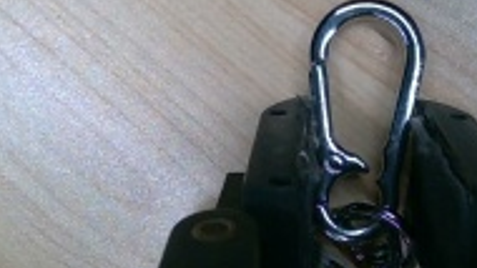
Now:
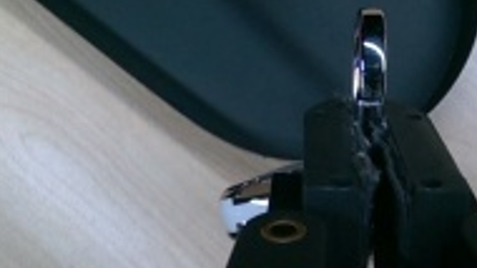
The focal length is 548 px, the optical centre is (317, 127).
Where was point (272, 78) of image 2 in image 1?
out of view
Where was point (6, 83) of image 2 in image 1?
out of view
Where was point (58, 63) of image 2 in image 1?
out of view
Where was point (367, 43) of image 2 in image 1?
moved
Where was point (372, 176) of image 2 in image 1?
on the gripper
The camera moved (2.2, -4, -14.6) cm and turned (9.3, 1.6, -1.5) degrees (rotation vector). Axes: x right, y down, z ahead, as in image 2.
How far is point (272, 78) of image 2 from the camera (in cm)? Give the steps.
In image 1: out of view, so can't triangulate
Depth by eye ~ 25.7 cm
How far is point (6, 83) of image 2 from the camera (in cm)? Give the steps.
In image 1: out of view, so can't triangulate
Depth by eye ~ 25.5 cm
